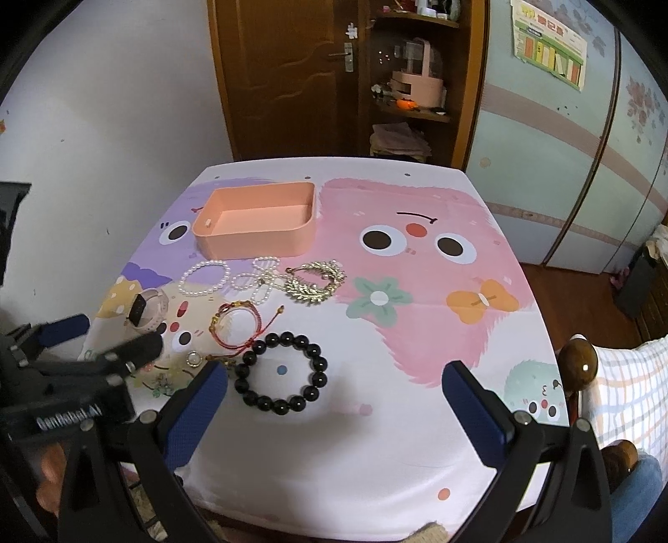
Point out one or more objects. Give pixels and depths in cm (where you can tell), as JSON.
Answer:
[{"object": "chair knob", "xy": [578, 368]}, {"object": "empty pink tray", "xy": [259, 242], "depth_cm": 31.3}, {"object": "red cord bracelet", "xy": [235, 323]}, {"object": "pink watch", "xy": [146, 311], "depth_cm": 28.1}, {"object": "black bead bracelet", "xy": [279, 371]}, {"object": "cartoon cloth", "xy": [417, 292], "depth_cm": 29.4}]

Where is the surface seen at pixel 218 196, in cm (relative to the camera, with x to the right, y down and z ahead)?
(-19.8, -15.5, 38.3)

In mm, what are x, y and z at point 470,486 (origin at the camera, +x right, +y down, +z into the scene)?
(122, 179, 153)

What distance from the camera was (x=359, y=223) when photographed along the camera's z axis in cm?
37.9

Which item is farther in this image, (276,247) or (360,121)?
(360,121)

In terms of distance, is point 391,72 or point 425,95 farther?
point 391,72

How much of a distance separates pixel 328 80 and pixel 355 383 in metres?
1.534

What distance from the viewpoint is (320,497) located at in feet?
0.526

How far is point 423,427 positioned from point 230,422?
0.179 meters

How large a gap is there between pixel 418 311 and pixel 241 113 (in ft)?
5.388

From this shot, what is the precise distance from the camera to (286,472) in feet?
0.574

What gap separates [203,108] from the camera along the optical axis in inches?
40.42

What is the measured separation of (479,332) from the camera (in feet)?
0.838

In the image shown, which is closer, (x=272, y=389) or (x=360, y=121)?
(x=272, y=389)

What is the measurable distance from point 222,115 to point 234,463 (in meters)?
1.743

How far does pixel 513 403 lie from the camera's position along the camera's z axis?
19.8 cm

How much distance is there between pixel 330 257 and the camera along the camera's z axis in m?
0.334

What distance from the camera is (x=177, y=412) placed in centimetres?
6.6
